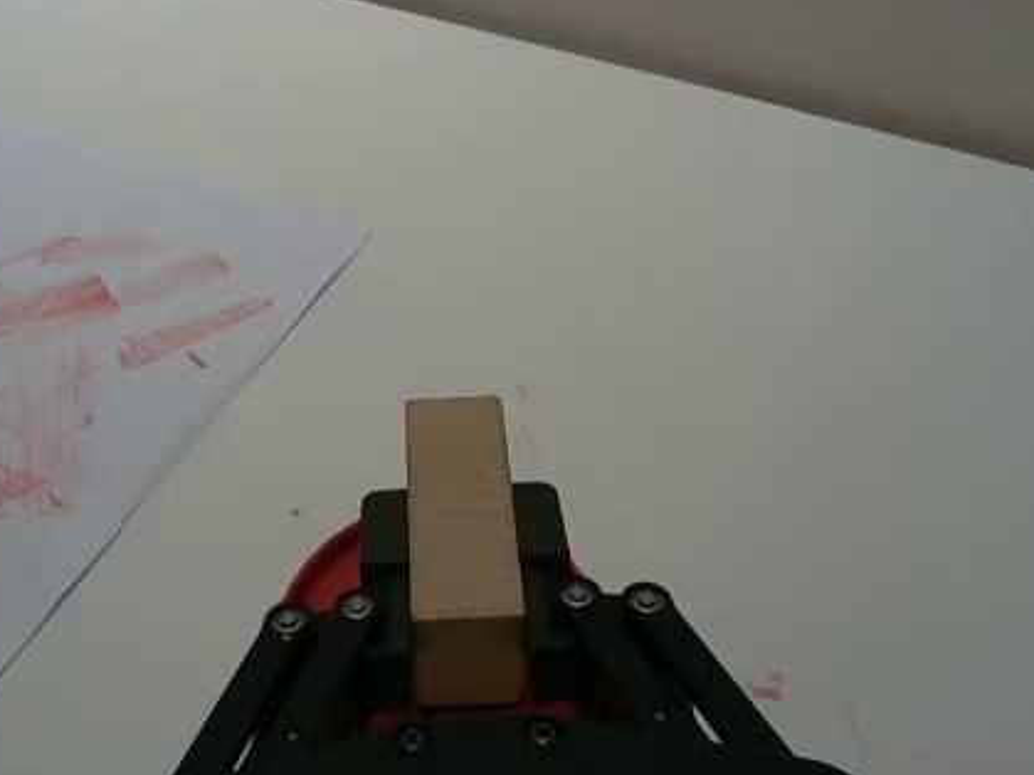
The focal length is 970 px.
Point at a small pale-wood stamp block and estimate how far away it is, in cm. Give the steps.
Pixel: (462, 539)
Opposite edges: (407, 554), (516, 549)
Size in pixels = √((516 − 407)² + (554 − 549)²) = 109 px
Real size ≈ 1.7 cm
Depth = focal length × real size / size in pixels = 970 × 1.7 / 109 = 15.1 cm
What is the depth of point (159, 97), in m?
0.341
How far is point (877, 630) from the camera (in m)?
0.200
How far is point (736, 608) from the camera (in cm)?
20.3
